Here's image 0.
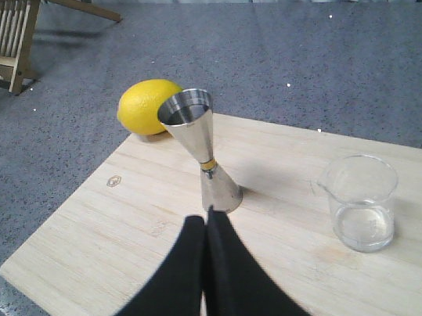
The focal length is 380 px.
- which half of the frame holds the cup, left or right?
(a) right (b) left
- a
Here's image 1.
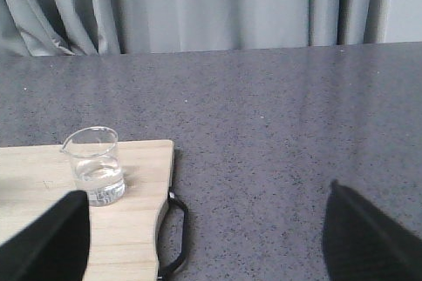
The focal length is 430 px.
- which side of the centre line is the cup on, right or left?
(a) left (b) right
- a
